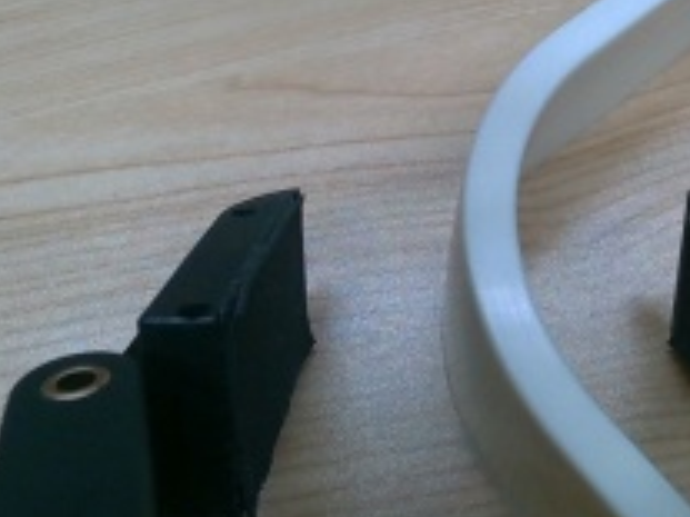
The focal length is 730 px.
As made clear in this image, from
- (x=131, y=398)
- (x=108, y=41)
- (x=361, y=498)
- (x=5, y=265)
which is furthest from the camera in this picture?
(x=108, y=41)

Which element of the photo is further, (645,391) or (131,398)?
(645,391)

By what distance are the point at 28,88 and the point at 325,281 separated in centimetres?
6.9

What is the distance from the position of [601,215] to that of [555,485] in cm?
5.1

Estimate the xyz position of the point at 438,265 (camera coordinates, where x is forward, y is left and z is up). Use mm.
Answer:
(113, -15, -1)

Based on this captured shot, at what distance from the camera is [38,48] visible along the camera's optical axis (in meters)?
0.141

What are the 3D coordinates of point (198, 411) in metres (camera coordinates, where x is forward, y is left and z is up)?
(0.071, 0.014, -0.014)

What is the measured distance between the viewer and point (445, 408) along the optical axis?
0.337 ft

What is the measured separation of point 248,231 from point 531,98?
0.040 metres

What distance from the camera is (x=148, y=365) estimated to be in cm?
7.1

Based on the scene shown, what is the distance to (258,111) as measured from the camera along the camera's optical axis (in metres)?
0.130

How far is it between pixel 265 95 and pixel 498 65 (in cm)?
4.3

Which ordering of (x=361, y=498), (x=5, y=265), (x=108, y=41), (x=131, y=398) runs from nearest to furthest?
1. (x=131, y=398)
2. (x=361, y=498)
3. (x=5, y=265)
4. (x=108, y=41)

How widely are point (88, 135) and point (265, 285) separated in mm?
67

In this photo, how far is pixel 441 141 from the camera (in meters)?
0.123

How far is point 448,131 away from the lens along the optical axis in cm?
12.4

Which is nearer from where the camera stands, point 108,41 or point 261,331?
point 261,331

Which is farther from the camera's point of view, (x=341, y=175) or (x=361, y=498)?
(x=341, y=175)

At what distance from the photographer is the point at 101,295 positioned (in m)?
0.116

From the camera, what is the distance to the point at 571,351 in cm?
10.5

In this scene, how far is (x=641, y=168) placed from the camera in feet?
0.386

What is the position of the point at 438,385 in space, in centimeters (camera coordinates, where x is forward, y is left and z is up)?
(10.4, -1.4, -1.8)

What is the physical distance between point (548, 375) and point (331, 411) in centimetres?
3.9
